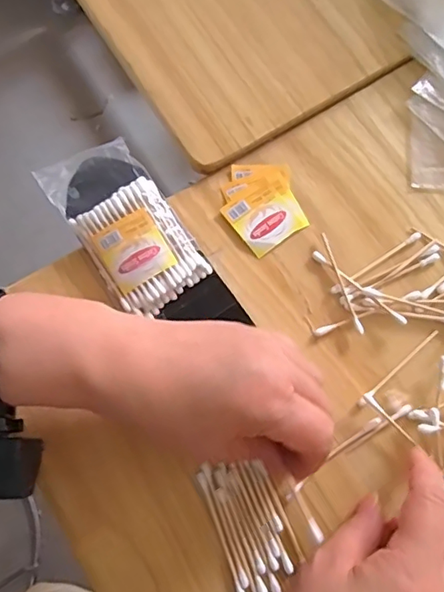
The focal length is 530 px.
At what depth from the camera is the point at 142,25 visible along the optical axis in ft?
1.265

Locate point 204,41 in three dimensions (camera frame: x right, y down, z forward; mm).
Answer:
(-12, -185, 384)

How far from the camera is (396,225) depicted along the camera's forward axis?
1.141ft

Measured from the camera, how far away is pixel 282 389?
257 millimetres

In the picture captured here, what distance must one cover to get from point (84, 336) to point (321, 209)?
0.593 feet

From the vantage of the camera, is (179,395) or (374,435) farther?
(374,435)

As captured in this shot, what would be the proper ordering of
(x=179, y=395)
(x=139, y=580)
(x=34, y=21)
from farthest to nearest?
1. (x=34, y=21)
2. (x=139, y=580)
3. (x=179, y=395)

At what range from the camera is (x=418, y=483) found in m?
0.268

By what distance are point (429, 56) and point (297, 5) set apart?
0.104 metres

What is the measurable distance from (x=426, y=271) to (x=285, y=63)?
0.179 m

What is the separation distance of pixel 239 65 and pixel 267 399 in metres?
0.252

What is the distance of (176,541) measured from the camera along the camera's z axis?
30.9 cm

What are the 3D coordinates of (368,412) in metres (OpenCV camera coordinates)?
(0.089, 0.071, 0.320)

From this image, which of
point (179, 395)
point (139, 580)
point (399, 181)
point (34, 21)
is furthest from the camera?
point (34, 21)

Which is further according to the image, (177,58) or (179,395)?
(177,58)

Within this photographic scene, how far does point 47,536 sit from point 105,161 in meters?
0.662

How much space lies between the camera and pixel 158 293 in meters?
0.330

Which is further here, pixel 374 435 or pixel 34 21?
pixel 34 21

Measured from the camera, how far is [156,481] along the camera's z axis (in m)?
0.314

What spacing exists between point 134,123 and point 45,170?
0.678 m

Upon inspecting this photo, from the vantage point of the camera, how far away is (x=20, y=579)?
2.594ft

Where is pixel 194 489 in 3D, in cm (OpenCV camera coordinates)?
(-1.6, 11.2, 31.3)

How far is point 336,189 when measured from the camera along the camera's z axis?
1.173 ft
